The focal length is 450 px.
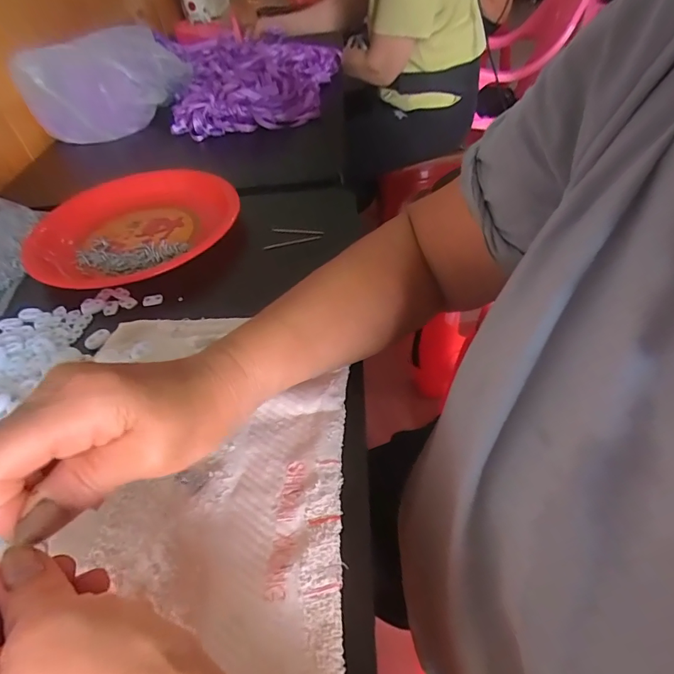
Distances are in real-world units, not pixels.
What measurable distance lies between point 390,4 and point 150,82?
60.0 cm

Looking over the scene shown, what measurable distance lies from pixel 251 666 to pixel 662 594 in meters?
0.178

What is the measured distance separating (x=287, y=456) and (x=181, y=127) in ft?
2.095

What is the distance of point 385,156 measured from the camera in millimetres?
1155

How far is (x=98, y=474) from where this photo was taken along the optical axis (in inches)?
7.76

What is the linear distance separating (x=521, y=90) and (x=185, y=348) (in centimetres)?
219.4

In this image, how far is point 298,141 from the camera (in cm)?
75.1

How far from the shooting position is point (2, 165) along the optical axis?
720 millimetres

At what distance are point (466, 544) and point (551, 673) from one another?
0.218 feet

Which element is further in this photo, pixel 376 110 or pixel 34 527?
pixel 376 110

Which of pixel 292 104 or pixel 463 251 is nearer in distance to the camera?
pixel 463 251

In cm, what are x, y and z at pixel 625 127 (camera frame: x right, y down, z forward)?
(12.6, -9.1, 19.4)

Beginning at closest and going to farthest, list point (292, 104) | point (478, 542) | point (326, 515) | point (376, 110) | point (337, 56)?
point (478, 542) < point (326, 515) < point (292, 104) < point (337, 56) < point (376, 110)

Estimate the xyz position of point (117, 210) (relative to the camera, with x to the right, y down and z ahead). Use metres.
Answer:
(-0.278, -0.160, 0.565)

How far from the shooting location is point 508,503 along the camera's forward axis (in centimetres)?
21.3

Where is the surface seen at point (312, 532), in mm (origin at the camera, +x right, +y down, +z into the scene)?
(-14, 110, 251)

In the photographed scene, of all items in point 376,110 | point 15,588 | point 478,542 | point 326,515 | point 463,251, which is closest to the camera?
point 15,588

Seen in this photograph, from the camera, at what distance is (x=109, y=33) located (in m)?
0.681

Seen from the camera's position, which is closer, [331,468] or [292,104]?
[331,468]

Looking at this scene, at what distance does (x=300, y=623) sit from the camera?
223 mm

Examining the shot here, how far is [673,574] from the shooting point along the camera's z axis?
147 millimetres

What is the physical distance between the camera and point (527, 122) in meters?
0.234

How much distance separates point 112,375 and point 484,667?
22.9cm
